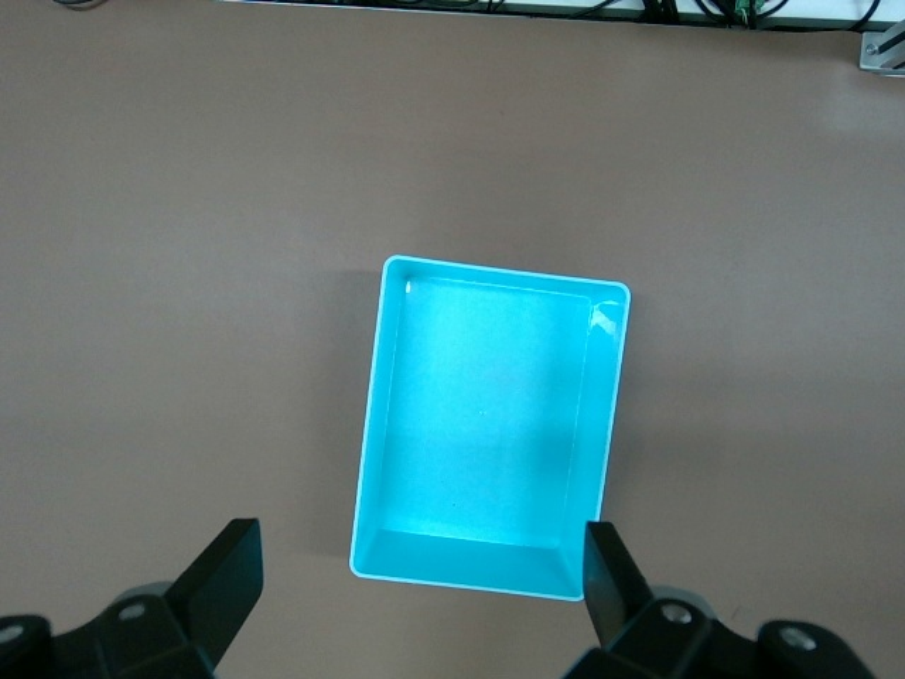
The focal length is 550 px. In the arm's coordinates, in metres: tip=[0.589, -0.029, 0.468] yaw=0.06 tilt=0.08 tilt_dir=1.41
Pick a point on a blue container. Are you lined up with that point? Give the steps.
Blue container: pixel (372, 423)
Going straight down, the gripper lands at: (442, 394)
Gap right in the picture ~ -0.070 m
Gap up in the picture ~ -0.021 m
Picture right, in the arm's axes = (cos(yaw), sin(yaw)) = (cos(0.06), sin(0.06)) = (0.998, 0.060)
Picture up, in the arm's axes = (-sin(yaw), cos(yaw)) = (-0.060, 0.998)
Move = gap right * picture right + gap up * picture up = -0.070 * (0.998, 0.060) + (-0.021) * (-0.060, 0.998) = (-0.069, -0.025) m
Target = tip + move = (0.589, -0.029) + (-0.069, -0.025) = (0.520, -0.054) m
Length of the move = sqrt((-0.069)**2 + (-0.025)**2) = 0.073 m
Lined up (within 0.02 m)? 0.073 >= 0.02, so no
